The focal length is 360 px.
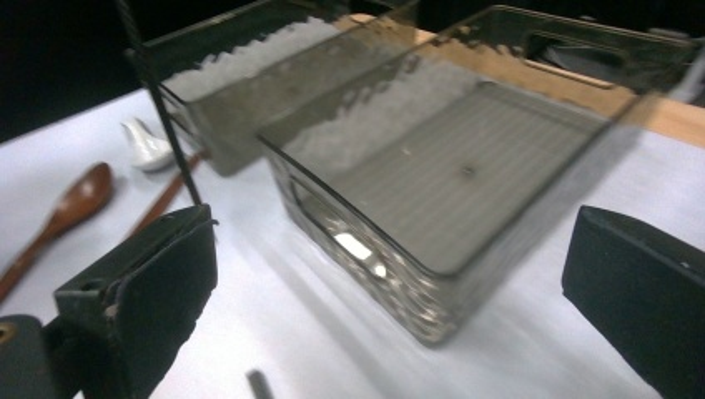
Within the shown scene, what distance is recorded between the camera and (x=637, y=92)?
0.903ft

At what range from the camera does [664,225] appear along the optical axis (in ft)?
0.768

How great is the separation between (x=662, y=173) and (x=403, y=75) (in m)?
0.206

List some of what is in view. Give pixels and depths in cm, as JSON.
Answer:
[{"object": "wooden spoon", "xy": [77, 203], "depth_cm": 29.5}]

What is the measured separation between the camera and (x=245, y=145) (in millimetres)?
310

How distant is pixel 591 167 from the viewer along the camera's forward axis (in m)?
0.213

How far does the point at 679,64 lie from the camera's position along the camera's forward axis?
0.761ft

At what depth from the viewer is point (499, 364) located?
187 millimetres

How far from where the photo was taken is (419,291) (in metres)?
0.159

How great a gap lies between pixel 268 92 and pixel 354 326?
19.7 centimetres

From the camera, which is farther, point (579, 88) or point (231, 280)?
point (579, 88)

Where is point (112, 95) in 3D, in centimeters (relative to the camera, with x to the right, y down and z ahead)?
(-35.0, -15.1, 52.4)

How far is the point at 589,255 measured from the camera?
7.8 cm

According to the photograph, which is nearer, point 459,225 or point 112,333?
point 112,333

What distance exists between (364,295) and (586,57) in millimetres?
264

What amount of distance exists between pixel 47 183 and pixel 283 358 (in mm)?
305

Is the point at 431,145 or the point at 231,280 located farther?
the point at 431,145

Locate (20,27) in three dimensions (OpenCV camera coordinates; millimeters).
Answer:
(-403, -209, 439)
